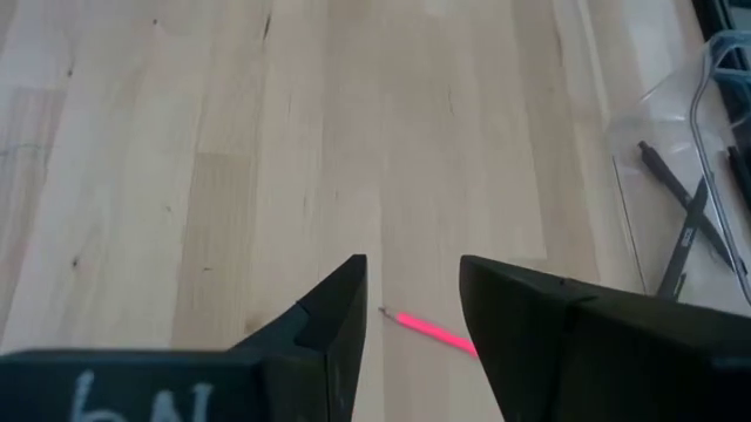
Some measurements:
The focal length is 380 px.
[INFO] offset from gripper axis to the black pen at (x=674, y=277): Right: 10.2 inches, then down: 4.7 inches.
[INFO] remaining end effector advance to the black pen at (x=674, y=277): 7.9 inches.
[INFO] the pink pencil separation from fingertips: 7.2 inches.
